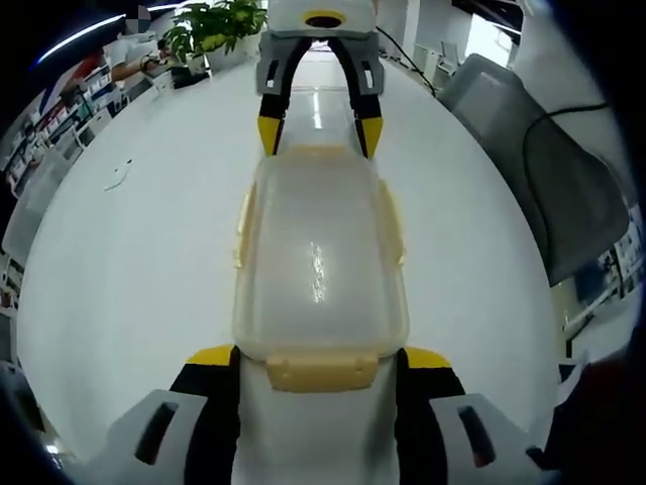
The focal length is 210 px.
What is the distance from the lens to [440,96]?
0.325 meters

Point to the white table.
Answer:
[131,272]

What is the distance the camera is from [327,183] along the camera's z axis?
178 mm

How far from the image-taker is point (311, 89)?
0.998 ft

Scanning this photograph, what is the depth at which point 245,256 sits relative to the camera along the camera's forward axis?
14.7 centimetres

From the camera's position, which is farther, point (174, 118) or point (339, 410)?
point (174, 118)

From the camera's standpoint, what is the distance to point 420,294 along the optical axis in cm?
13.9

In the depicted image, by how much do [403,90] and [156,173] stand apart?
47.1 centimetres

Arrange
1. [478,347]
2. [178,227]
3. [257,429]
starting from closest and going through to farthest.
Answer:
[257,429] → [478,347] → [178,227]

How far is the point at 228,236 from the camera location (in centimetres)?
16.0

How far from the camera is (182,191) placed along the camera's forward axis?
0.186 metres

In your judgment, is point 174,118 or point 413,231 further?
point 174,118

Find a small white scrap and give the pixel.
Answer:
[118, 177]

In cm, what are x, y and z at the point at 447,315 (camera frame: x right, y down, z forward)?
(9.4, 4.7, 13.1)

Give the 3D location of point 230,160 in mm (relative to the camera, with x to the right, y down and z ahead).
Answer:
(-97, -99, 205)

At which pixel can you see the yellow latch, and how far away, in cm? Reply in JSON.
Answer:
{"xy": [321, 372], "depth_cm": 10.4}

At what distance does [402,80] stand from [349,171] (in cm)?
43.4

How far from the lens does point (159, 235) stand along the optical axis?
161 mm

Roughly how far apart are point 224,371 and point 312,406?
0.065m

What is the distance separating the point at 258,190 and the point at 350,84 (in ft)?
0.423
